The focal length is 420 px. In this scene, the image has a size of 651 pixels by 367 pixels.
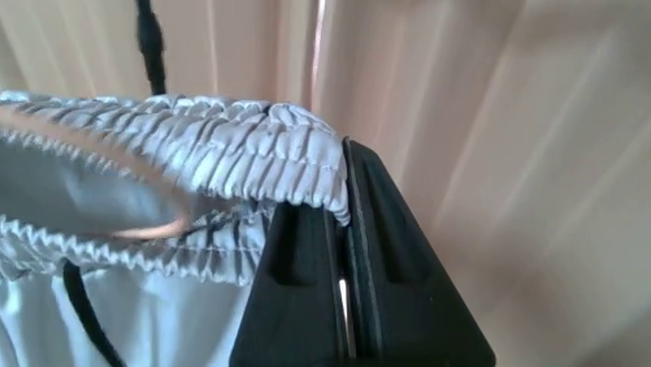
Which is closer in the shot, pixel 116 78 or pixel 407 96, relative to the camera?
pixel 407 96

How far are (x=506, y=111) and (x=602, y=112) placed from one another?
0.120 metres

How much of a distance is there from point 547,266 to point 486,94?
0.369m

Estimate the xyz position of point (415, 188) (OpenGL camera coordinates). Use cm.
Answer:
(17.0, -0.9, -82.4)

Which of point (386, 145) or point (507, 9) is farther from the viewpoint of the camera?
point (386, 145)

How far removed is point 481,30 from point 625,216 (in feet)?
1.212

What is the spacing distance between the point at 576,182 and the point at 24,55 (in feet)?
4.058

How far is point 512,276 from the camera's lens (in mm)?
858

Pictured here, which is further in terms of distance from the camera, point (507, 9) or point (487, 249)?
point (487, 249)

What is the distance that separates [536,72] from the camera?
59.1 cm

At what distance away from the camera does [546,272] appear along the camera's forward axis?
818 mm

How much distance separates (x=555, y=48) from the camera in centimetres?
56.0

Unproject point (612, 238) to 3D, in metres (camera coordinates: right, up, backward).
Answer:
(0.465, -0.089, -0.712)

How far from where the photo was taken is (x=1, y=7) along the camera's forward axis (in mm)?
911

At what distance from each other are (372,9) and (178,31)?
0.402m

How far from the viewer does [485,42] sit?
1.928ft

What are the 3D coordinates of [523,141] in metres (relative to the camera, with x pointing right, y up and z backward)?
(0.305, 0.066, -0.672)

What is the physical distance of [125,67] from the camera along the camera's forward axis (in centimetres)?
92.7

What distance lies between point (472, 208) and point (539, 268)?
0.168 meters

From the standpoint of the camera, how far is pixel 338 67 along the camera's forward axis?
686 millimetres

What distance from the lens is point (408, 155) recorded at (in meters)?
0.767
